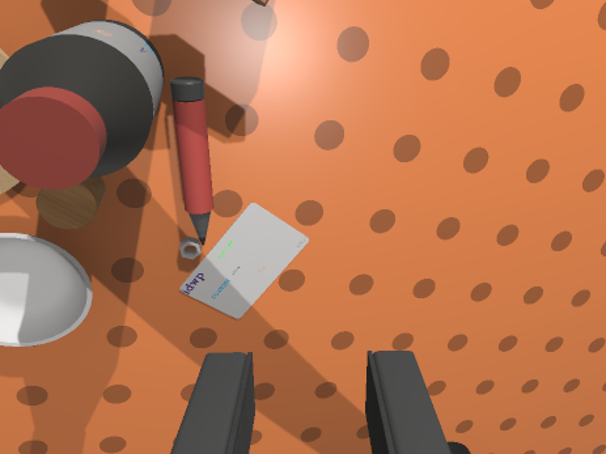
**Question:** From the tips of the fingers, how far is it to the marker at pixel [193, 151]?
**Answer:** The straight-line distance between the gripper tips and the marker at pixel [193, 151] is 17.1 centimetres.

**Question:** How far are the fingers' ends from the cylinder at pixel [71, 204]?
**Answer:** From the fingertips, the distance to the cylinder at pixel [71, 204] comes to 18.8 centimetres.

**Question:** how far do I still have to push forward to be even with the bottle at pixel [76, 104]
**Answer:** Along the gripper's pointing direction, the bottle at pixel [76, 104] lies ahead of the fingertips by 3.8 centimetres.

